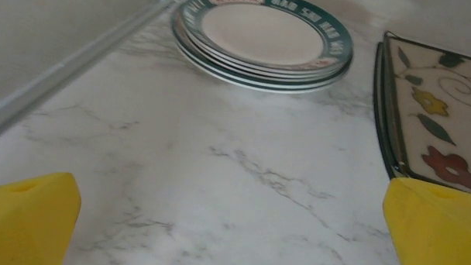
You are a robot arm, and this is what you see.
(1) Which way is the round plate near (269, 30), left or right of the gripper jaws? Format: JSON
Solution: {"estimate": "right"}
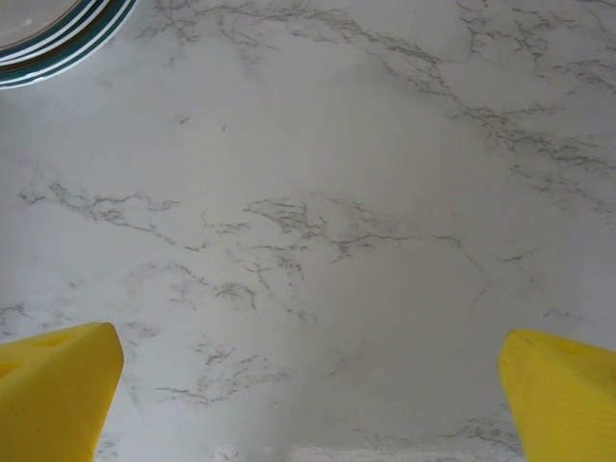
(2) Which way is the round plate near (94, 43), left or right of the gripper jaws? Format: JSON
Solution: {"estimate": "left"}
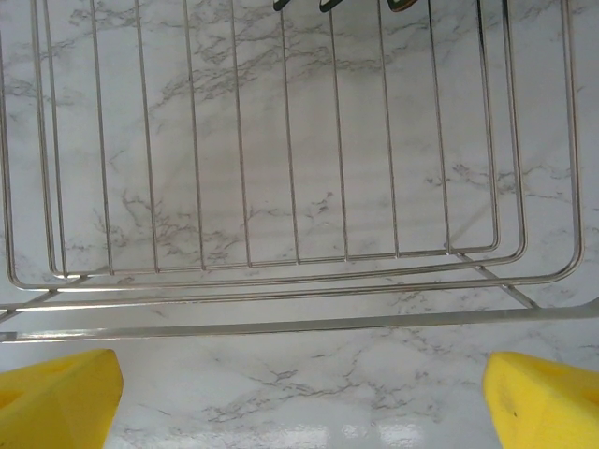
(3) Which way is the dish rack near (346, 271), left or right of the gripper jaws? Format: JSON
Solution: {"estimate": "right"}
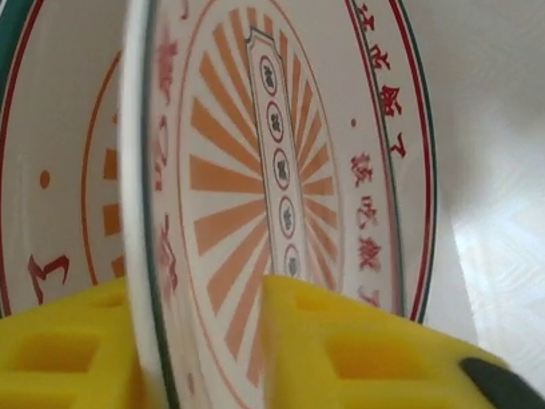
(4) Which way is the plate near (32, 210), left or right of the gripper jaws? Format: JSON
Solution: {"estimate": "left"}
